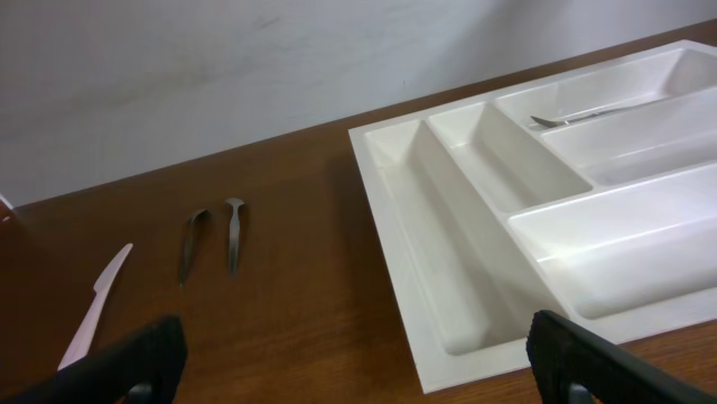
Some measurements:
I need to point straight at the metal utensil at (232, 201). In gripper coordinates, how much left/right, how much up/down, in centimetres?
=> 17 centimetres to the left and 14 centimetres down
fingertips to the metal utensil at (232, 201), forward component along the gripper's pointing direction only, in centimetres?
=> 36 centimetres
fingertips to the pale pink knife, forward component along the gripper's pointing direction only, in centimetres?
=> 17 centimetres
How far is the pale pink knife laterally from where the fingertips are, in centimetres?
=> 26 centimetres to the left
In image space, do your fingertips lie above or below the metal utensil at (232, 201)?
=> below
